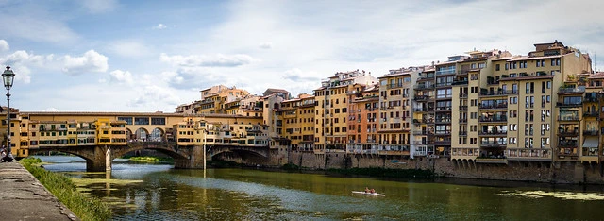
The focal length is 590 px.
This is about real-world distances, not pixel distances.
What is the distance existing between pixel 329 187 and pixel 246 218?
2278 cm

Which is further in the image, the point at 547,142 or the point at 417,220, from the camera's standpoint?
the point at 547,142

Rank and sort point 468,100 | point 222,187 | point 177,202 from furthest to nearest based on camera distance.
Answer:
point 468,100, point 222,187, point 177,202

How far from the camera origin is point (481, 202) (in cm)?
4622

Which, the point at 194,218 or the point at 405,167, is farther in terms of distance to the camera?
the point at 405,167

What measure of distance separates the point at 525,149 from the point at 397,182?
14.3 metres

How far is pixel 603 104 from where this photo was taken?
59625mm

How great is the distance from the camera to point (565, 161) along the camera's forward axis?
6162cm

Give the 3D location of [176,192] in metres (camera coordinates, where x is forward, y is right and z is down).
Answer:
(53.19, -11.29, 7.37)

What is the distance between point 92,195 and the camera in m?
46.9

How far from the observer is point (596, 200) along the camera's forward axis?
46.8m

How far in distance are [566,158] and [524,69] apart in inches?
441

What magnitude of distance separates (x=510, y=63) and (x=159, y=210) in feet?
150

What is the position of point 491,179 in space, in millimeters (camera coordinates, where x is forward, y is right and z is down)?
(66938, 21508, 7884)

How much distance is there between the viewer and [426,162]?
7431 centimetres

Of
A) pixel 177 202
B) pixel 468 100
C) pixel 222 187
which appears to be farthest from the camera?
pixel 468 100

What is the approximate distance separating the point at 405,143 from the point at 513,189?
2303cm

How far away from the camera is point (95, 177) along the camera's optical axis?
6919cm

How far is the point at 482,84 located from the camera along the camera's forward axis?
227 feet

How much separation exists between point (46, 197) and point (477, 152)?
62.1 metres

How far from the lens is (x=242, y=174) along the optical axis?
79.2m

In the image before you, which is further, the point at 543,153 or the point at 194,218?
the point at 543,153

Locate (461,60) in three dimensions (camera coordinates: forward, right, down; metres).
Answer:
(73.12, 19.75, -6.15)
